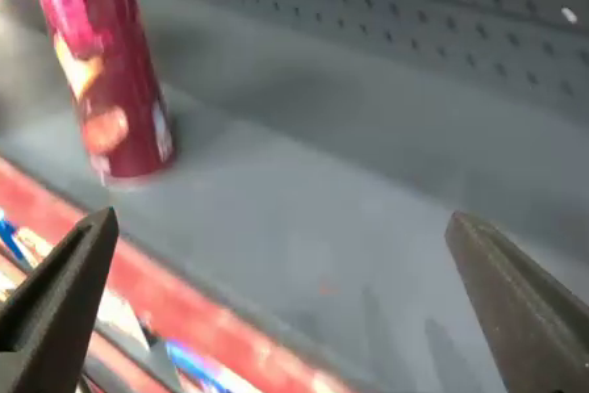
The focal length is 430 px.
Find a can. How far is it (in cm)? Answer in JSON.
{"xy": [96, 32], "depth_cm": 23.2}
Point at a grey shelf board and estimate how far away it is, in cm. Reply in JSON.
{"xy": [342, 143], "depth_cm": 33.4}
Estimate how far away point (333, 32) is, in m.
0.420
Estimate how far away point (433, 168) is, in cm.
31.3
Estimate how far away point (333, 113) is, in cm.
35.8
